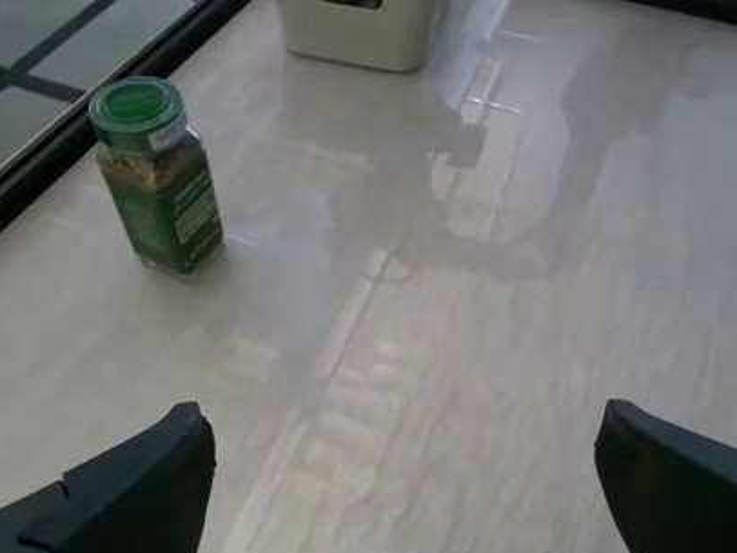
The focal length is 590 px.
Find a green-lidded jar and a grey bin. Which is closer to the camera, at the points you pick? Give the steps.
Green-lidded jar: at (153, 156), depth ≈ 29.6 cm
Grey bin: at (363, 33), depth ≈ 46.2 cm
Compare the depths: 29.6 < 46.2
Answer: green-lidded jar
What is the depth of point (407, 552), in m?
0.28
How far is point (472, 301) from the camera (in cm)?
35.8
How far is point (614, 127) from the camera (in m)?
0.45
